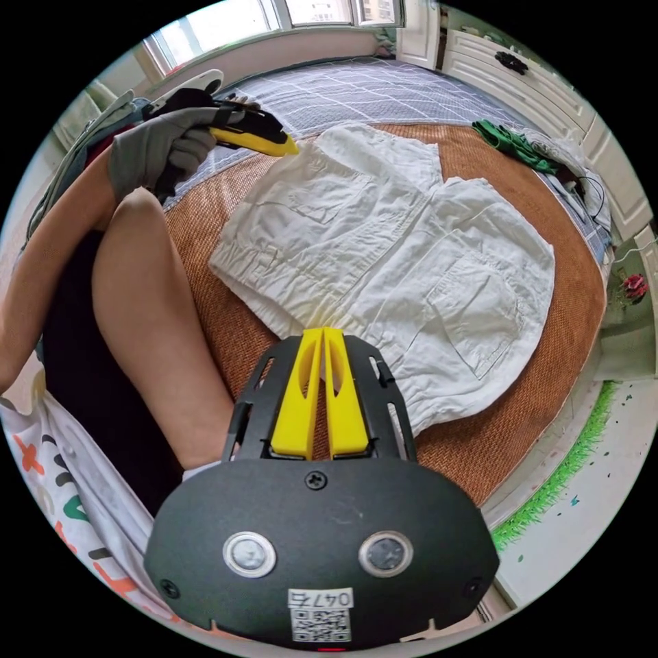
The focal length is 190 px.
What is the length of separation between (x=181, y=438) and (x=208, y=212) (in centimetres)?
41.1

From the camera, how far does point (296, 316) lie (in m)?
0.231

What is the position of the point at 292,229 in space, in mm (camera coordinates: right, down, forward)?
(-50, -156, 256)

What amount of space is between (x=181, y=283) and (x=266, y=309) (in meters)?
0.161

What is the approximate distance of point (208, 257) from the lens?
290 millimetres

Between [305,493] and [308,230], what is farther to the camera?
[308,230]

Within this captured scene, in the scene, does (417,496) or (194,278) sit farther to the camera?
(194,278)

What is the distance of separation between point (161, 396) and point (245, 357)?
126 millimetres

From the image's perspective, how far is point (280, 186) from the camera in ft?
0.937

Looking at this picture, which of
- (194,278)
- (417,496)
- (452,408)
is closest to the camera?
(417,496)

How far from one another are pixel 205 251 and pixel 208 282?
0.071 m

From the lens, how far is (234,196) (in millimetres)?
315

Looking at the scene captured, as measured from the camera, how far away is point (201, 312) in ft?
0.897

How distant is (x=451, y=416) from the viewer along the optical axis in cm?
19.5

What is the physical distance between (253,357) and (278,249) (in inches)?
6.06

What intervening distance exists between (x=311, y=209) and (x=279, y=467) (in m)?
0.322

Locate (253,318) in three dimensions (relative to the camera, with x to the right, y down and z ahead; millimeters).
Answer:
(-104, -26, 263)

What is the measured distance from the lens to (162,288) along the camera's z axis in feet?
0.660

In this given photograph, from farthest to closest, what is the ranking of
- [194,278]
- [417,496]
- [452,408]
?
[194,278], [452,408], [417,496]

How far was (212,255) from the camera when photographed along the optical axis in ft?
0.899

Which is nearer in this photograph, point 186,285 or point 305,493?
point 305,493

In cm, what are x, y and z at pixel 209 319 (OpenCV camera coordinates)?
(-18.3, -2.6, 26.9)

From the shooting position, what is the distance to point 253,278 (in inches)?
9.70
